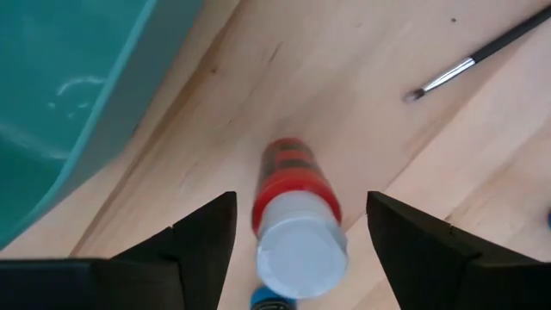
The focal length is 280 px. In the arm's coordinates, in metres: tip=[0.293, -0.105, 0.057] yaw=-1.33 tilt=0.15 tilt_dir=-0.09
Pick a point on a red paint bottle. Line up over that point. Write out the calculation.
Red paint bottle: pixel (295, 226)
Spot straight below the gripper: (303, 205)
Offset right in the picture ≈ -0.007 m
Offset up in the picture ≈ 0.007 m, after correcting for the viewing angle (in raw pixels, the point is below the landing spot)
Picture right, in the arm's axes = (cos(yaw), sin(yaw)) = (cos(-1.33), sin(-1.33)) = (0.238, -0.971)
Picture up, in the arm's axes = (-sin(yaw), cos(yaw)) = (0.971, 0.238)
Move = offset right × picture right + offset up × picture up = -0.007 × (0.238, -0.971) + 0.007 × (0.971, 0.238) = (0.005, 0.008) m
Goal = tip + move = (0.293, -0.105) + (0.005, 0.008) = (0.298, -0.097) m
Distance to move = √(0.005² + 0.008²) = 0.009 m
Lined up to begin with (within 0.02 m)? 0.009 < 0.02, so yes
